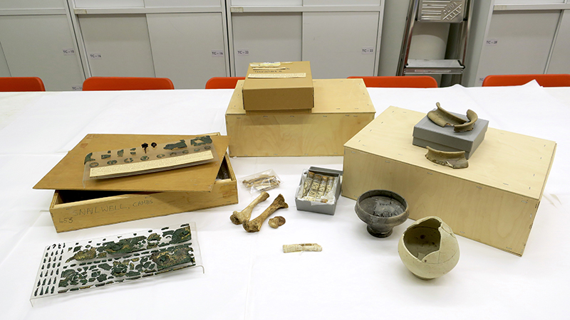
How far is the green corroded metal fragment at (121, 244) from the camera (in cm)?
94.5
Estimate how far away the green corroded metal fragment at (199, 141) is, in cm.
120.6
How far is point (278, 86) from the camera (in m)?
1.309
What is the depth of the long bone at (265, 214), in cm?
107.7
